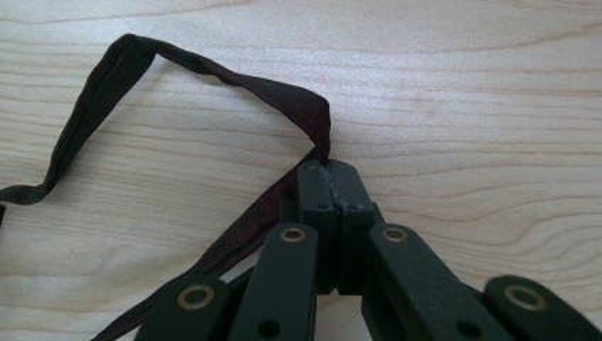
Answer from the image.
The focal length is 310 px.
Q: Depth to pixel 36,179, please.
A: Maybe 4.4 in.
Q: If you stretched a string from pixel 541,83 straight to pixel 278,111, how long would it be?
A: Just about 3.6 in.
Q: How far would I have to move to get from pixel 81,91 to pixel 242,60 in a straight line?
A: Around 2.3 in.
Q: So how far away from us is pixel 242,60 in this picture?
A: 4.2 in or so.
Q: what is distance of pixel 81,91 to the camera
A: It's 4.2 in away.
Q: In this picture, how far from the camera is pixel 577,159?
A: 4.3 in from the camera.
Q: need distance pixel 269,95 to pixel 36,179
A: About 3.5 in, straight-line.
